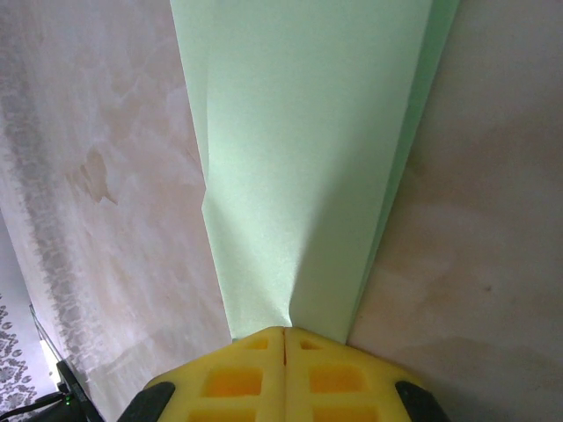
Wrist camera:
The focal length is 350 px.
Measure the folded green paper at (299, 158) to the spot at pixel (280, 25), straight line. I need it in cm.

2.5 centimetres

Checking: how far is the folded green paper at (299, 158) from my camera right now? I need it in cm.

7.2 centimetres

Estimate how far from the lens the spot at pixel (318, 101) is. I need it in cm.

6.4 centimetres

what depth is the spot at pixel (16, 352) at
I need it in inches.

25.4 inches

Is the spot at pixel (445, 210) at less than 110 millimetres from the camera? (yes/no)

yes

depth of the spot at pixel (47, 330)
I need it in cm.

53.9 centimetres

